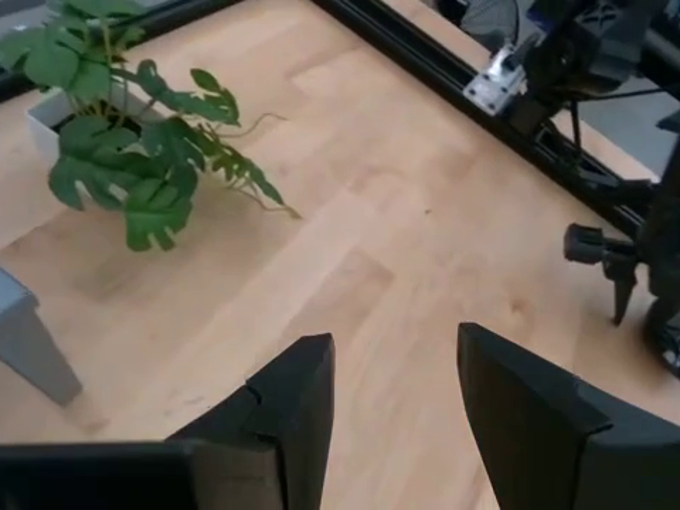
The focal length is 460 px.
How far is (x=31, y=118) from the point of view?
31.0 centimetres

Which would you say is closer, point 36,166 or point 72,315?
point 72,315

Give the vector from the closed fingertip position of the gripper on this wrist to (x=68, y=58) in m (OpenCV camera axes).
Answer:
(-0.168, -0.132, 0.155)

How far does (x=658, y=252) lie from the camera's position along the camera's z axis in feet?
1.294

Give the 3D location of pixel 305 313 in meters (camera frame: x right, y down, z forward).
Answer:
(-0.028, 0.049, 0.379)

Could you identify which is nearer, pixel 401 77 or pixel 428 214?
pixel 428 214

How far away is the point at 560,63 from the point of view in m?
0.485

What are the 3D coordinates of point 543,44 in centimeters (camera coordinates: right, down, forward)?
(22.6, -23.4, 50.3)

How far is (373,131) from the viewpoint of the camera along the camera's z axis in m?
0.526

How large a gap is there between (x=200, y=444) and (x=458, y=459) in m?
0.366

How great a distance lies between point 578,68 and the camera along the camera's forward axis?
0.467 metres

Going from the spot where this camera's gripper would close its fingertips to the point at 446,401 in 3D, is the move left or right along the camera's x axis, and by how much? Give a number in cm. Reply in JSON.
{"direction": "right", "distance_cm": 7.7}

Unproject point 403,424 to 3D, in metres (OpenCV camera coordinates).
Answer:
(0.050, 0.133, 0.356)

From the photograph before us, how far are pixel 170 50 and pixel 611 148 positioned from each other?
24.21 inches

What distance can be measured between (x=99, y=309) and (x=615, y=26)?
0.516 m

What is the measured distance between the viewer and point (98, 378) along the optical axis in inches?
11.99

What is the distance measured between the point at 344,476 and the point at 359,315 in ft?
0.421

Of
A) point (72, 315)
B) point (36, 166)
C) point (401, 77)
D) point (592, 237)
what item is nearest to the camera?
point (72, 315)

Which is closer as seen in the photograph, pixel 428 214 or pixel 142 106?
pixel 142 106

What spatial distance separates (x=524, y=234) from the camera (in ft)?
1.706

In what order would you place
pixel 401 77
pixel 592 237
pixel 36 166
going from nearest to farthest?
pixel 36 166 → pixel 592 237 → pixel 401 77

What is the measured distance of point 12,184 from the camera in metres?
0.354

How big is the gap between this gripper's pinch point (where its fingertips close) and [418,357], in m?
0.296

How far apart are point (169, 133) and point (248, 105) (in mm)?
191

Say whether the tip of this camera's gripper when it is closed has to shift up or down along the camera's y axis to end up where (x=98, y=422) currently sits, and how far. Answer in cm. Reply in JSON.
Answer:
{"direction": "down", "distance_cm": 8.7}

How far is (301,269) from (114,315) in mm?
149

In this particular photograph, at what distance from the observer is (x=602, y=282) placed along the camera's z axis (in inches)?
20.47
